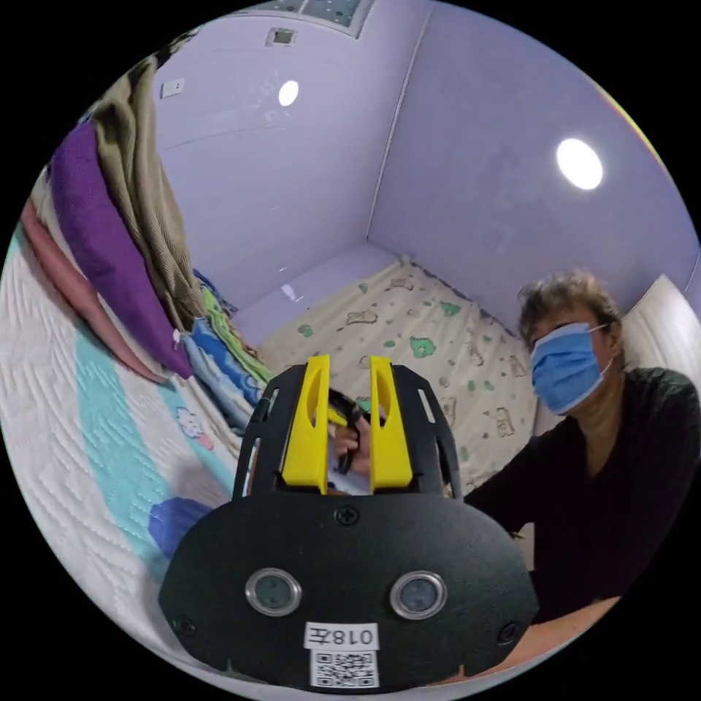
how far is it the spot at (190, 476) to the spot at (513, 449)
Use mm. 2507 mm
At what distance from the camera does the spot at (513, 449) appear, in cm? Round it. 162 cm
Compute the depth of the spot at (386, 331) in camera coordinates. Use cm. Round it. 205 cm
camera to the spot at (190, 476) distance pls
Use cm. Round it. 21 cm
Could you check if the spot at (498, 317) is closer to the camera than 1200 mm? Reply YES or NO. NO
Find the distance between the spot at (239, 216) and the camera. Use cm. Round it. 137 cm
